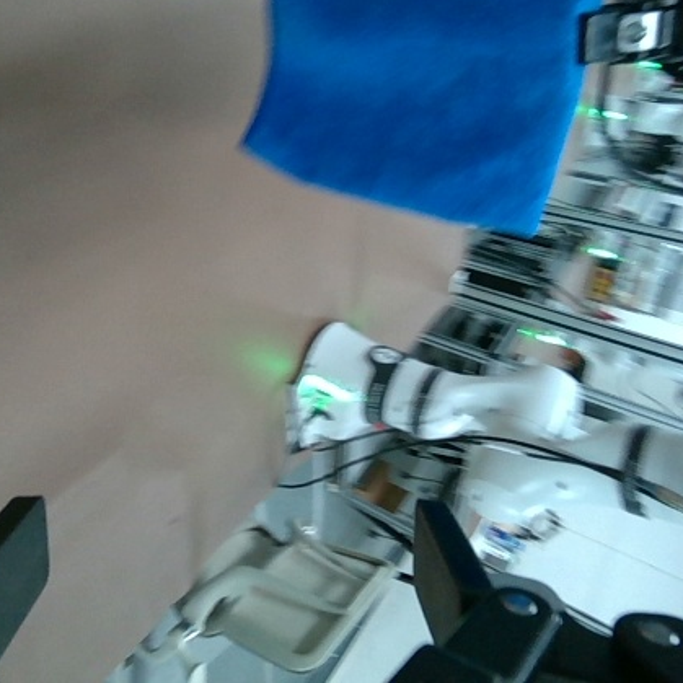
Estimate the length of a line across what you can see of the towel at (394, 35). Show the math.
Real size ≈ 16.8 cm
Opposite edges: (271, 12), (582, 72)
Size in the image = √((582 − 271)² + (72 − 12)²) = 317 px
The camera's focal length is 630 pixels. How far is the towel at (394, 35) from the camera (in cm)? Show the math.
Distance from the camera = focal length × real size ÷ size in the image = 630 × 16.8 ÷ 317 = 33.4 cm
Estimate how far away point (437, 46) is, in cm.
32.7
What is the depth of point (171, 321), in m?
0.722
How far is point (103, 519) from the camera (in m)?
0.724
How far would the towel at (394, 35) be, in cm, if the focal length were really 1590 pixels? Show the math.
Distance from the camera = focal length × real size ÷ size in the image = 1590 × 16.8 ÷ 317 = 84.3 cm
